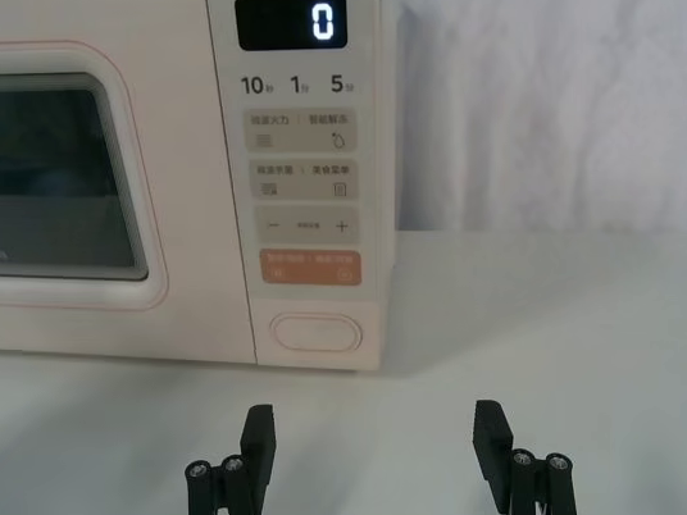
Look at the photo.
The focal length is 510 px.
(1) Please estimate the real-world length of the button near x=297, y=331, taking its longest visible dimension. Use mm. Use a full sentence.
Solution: The span of the button near x=297, y=331 along its longest direction is 55 mm.
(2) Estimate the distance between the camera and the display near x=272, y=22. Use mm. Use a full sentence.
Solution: From the lens, the display near x=272, y=22 is about 234 mm away.
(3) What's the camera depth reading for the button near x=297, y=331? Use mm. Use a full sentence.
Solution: The depth of the button near x=297, y=331 is 312 mm.
